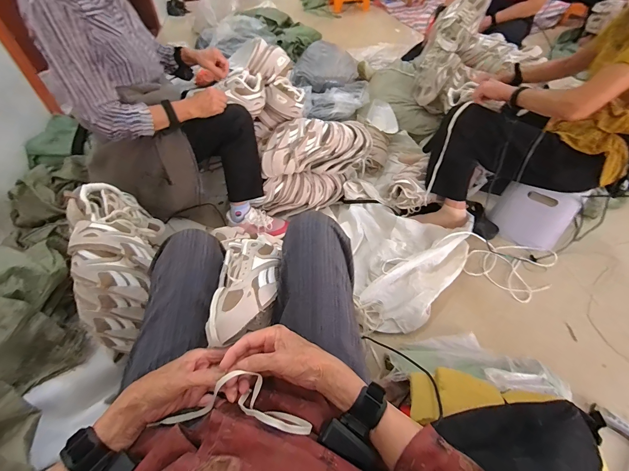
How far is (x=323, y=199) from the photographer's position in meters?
1.108

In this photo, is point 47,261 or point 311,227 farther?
point 47,261

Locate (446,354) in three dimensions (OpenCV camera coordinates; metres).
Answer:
(0.315, 0.285, 0.728)

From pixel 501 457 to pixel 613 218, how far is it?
41.95 inches

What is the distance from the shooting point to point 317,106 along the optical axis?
143.2 cm

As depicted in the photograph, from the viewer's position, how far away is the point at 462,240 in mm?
998

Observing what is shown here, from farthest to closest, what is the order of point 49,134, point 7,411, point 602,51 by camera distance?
point 49,134 > point 602,51 > point 7,411

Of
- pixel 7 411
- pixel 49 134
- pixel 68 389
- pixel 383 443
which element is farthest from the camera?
pixel 49 134

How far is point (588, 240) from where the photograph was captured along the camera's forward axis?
1.048m

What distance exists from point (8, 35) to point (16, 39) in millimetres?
43

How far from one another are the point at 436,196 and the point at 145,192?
96.8 cm

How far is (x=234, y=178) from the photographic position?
38.80 inches

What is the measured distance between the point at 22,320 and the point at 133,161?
0.457m

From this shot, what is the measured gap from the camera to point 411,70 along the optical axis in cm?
150.0

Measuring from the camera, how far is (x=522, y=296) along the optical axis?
3.061 feet

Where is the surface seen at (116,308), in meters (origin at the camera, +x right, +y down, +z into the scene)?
(-0.393, 0.145, 0.604)

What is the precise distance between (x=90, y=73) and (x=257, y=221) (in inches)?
22.99

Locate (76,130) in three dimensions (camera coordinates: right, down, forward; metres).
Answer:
(-0.847, -0.375, 1.086)

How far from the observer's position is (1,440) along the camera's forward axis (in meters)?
0.522

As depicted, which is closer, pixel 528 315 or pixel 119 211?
pixel 119 211

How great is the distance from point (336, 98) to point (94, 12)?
0.977 metres

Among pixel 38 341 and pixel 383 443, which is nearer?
pixel 383 443

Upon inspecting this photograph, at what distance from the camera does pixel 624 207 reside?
108.9 centimetres
